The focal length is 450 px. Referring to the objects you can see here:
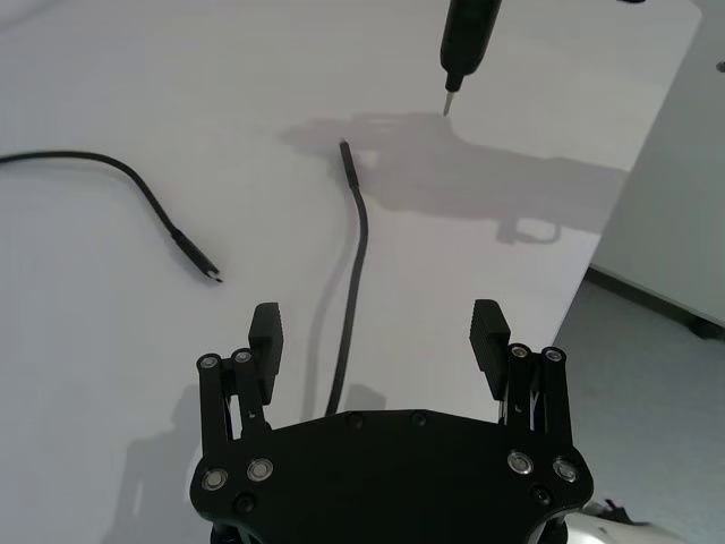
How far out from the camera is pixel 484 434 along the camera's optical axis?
0.111 metres

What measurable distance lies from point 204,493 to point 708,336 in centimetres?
171.3

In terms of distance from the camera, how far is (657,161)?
104.0 cm

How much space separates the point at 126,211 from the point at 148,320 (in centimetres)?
8.1

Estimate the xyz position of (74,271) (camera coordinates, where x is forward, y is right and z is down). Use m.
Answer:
(0.261, -0.169, -0.001)

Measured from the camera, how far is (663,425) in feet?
3.975

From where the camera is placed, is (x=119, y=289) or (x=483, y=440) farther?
(x=119, y=289)

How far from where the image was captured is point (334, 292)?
10.12 inches

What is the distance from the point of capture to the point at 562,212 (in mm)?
298

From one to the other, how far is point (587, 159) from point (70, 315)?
35.4 centimetres

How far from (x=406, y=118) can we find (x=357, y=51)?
0.093 metres

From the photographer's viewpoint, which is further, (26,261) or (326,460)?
(26,261)

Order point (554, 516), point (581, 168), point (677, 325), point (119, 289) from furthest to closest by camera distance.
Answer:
point (677, 325) → point (581, 168) → point (119, 289) → point (554, 516)

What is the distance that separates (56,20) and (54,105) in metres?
0.106

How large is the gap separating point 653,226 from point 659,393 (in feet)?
1.591

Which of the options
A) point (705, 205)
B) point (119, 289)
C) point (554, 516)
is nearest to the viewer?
point (554, 516)

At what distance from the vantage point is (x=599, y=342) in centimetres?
133.3

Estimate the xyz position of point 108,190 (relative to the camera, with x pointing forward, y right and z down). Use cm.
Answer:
(28.8, -16.5, -5.4)

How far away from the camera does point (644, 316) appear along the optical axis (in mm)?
1398

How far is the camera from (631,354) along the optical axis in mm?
1323

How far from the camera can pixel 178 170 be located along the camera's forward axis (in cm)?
29.5

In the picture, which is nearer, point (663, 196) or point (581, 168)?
point (581, 168)

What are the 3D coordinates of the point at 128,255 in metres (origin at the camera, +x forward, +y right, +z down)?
(0.266, -0.140, -0.011)
